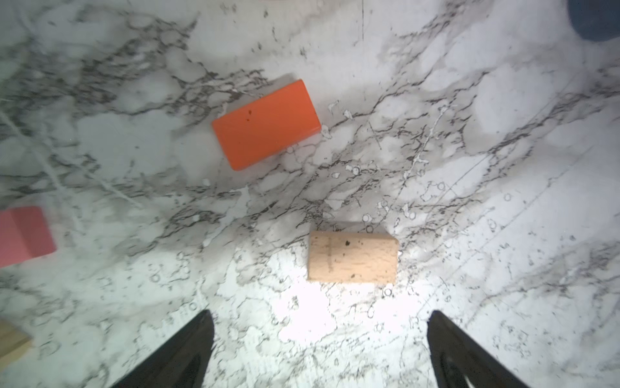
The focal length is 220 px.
The range from the camera to the plain tan rectangular wood block at x=347, y=257 is 14.2cm.
The estimated length of the plain tan rectangular wood block at x=347, y=257 is 5.9cm.
